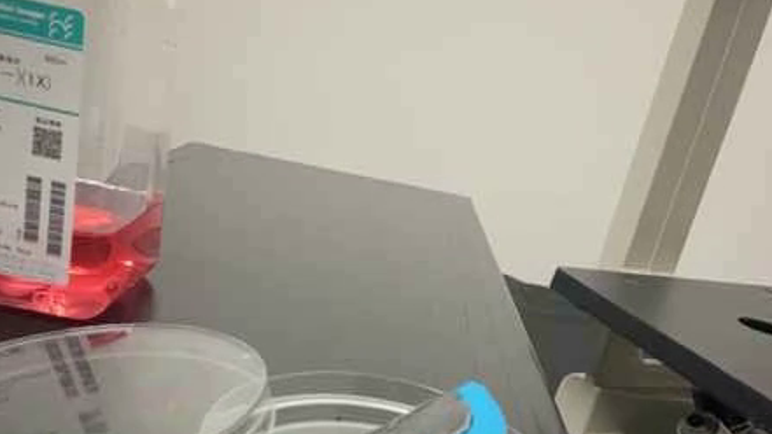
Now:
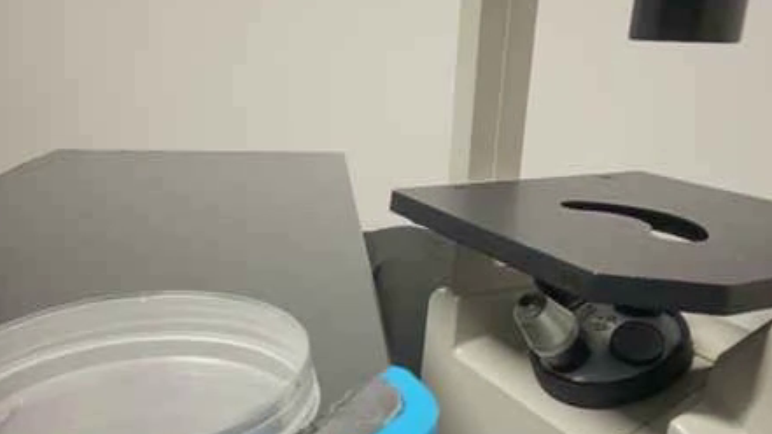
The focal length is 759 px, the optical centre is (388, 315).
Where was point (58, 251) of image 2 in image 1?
[219, 265]
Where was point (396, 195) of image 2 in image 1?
[560, 273]
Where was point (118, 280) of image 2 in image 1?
[285, 315]
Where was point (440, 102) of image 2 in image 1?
[554, 155]
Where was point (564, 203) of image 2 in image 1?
[743, 320]
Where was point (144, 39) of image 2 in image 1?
[278, 39]
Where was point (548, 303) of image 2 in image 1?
[719, 427]
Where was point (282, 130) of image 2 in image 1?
[392, 153]
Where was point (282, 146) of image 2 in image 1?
[388, 168]
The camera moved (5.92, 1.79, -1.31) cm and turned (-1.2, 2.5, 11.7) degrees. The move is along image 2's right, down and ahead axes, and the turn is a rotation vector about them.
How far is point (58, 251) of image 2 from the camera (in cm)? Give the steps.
Same point in image 1: (219, 265)
Lens distortion: small
With the camera's turn undone = (219, 265) rotated by (1.2, -2.5, -11.7) degrees = (176, 288)
Parallax in x = 176 - 58 = 118 px
Pixels from centre = 176 - 388 = -212 px
Depth = (focal length × move right - pixels from centre × move ahead) / parallax = (759 × 5.92 - (-212) × (-1.31)) / 118 = (4493.28 - 277.72) / 118 = 4215.56 / 118 = 35.7 cm
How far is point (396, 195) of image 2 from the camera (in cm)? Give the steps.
Same point in image 1: (560, 273)
Lens distortion: small
With the camera's turn undone = (560, 273) rotated by (1.2, -2.5, -11.7) degrees = (512, 227)
Parallax in x = 512 - 396 = 116 px
Pixels from centre = 512 - 388 = 124 px
Depth = (focal length × move right - pixels from centre × move ahead) / parallax = (759 × 5.92 - 124 × (-1.31)) / 116 = (4493.28 - (-162.44)) / 116 = 4655.72 / 116 = 40.1 cm
